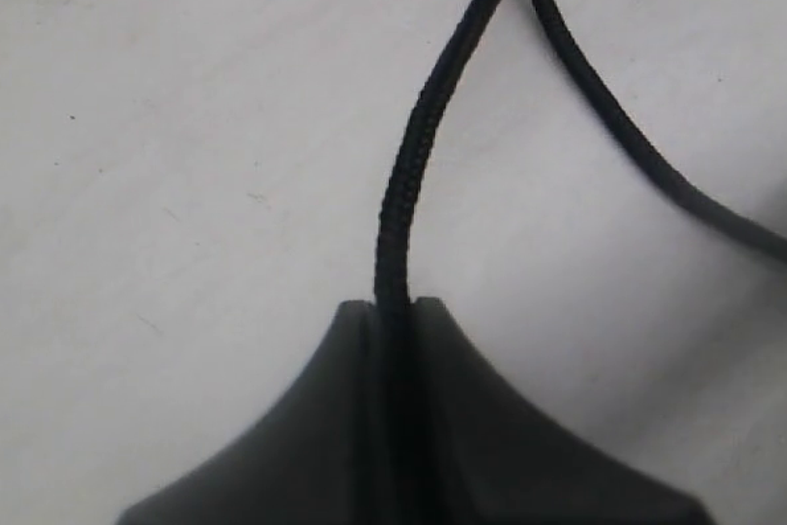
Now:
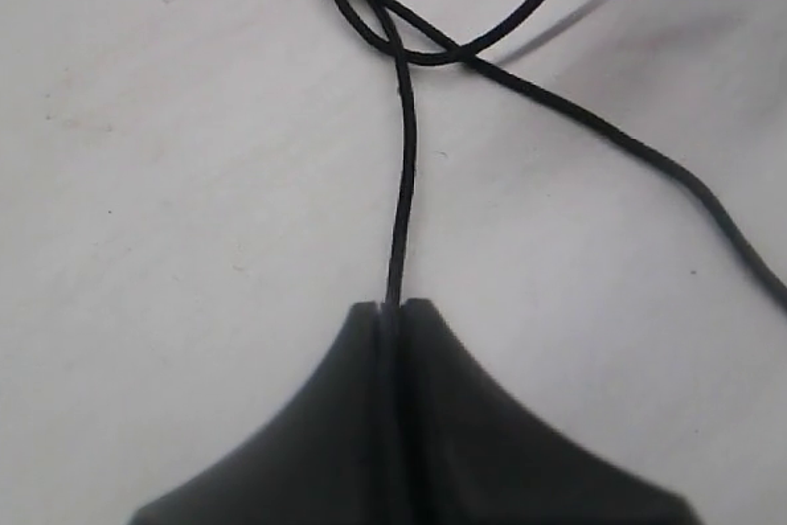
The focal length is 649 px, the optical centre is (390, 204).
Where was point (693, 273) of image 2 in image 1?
out of view
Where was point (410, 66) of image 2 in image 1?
out of view
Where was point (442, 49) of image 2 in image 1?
out of view
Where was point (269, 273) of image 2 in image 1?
[298, 203]
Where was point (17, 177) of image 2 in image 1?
out of view
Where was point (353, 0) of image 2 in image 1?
out of view
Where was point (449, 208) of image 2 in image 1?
[561, 103]
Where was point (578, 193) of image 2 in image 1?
[764, 76]
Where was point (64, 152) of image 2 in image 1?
[6, 35]
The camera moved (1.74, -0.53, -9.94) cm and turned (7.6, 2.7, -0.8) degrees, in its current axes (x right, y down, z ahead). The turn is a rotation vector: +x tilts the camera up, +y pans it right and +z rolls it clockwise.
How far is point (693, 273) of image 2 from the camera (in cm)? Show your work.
In image 1: out of view, so can't triangulate
Estimated depth ≈ 29.8 cm
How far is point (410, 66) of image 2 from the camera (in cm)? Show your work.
In image 1: out of view, so can't triangulate
Estimated depth ≈ 34.8 cm
